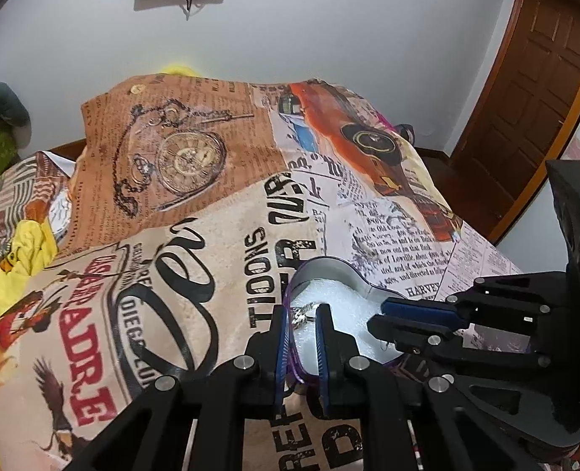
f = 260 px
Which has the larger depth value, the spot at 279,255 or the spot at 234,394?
The spot at 279,255.
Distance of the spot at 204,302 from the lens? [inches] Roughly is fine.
About 8 inches.
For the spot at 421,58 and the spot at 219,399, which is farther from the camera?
The spot at 421,58.
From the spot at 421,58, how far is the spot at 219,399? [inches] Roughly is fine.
About 73 inches.
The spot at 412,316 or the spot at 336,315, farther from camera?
The spot at 336,315.
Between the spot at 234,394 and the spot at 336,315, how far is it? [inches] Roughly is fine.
About 5 inches.
